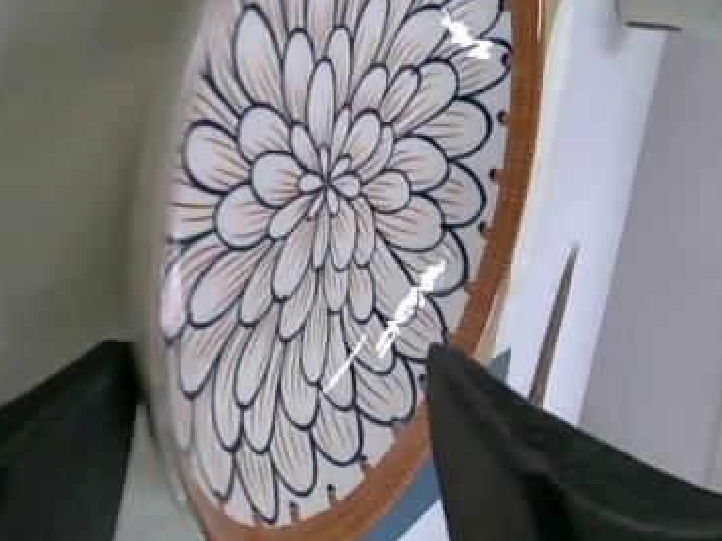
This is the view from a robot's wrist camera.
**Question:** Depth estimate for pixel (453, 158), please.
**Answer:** About 27.8 centimetres.

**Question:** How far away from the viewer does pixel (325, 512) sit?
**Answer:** About 22.6 centimetres.

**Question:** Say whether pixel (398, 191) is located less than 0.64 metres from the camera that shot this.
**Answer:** Yes.

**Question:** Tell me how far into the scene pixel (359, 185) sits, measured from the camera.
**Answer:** About 23.9 centimetres.

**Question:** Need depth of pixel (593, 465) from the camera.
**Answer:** About 8.7 centimetres.

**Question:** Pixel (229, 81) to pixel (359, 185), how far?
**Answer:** About 7.6 centimetres.

